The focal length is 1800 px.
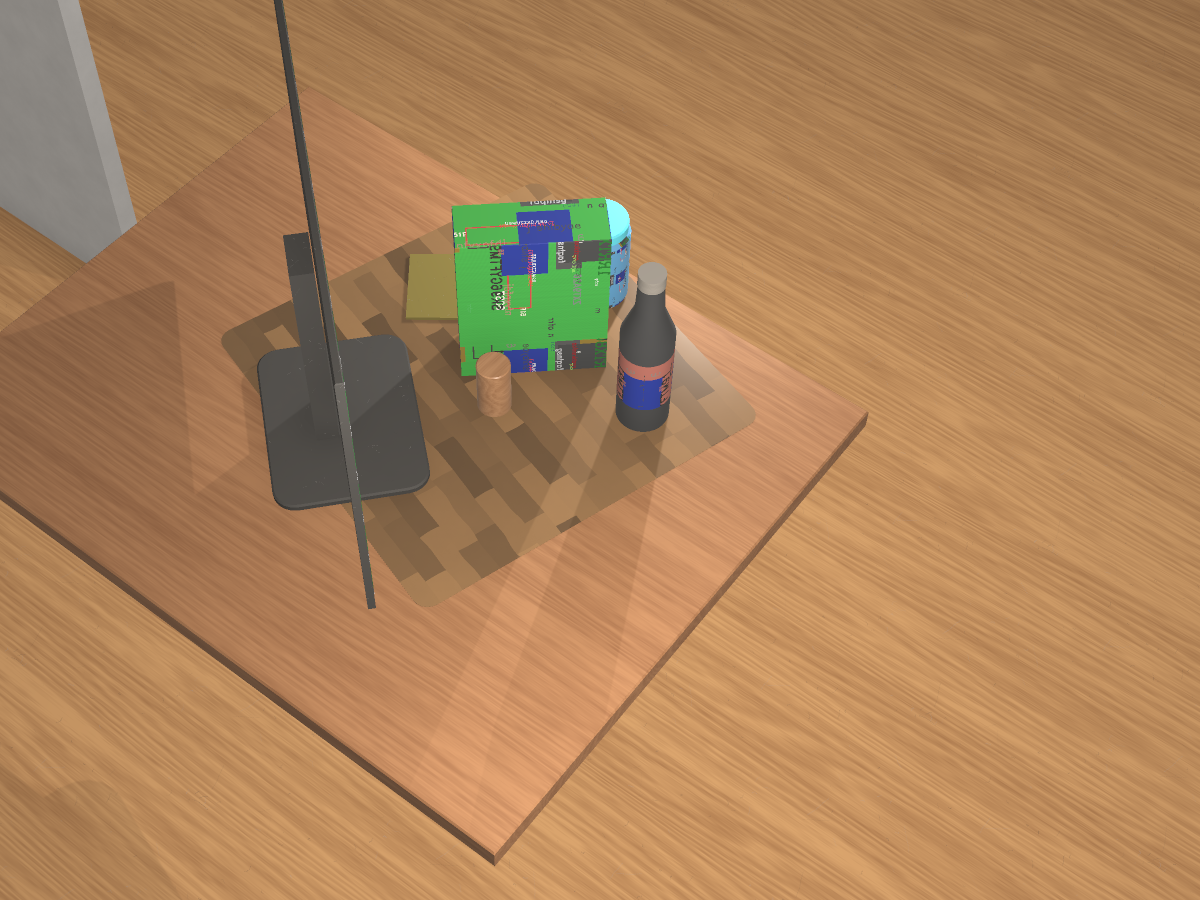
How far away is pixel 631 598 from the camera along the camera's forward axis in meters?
1.875

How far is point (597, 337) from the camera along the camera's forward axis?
2.008 meters

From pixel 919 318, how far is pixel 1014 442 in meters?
0.295

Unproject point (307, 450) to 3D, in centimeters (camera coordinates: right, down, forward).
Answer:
(-31.8, 0.1, 196.2)

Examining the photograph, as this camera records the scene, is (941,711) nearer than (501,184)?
Yes

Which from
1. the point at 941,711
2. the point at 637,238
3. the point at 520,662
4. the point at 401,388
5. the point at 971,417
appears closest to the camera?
the point at 520,662

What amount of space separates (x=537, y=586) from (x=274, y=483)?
0.308m

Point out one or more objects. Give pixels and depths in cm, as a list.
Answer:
- monitor (367,381): 202.0 cm
- bottle (646,354): 189.1 cm

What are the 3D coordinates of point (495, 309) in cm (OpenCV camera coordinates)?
(-11.3, -15.2, 195.2)

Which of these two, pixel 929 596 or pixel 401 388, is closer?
pixel 401 388

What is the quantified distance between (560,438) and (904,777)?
0.930m

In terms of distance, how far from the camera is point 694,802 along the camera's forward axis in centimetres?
258.5

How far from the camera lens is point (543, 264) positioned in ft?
6.235

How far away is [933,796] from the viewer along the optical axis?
2601mm

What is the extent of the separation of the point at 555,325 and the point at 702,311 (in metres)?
1.170

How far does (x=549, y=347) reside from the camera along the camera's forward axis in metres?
2.014

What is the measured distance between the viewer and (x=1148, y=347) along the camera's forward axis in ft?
10.191

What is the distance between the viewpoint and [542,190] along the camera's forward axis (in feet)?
7.263
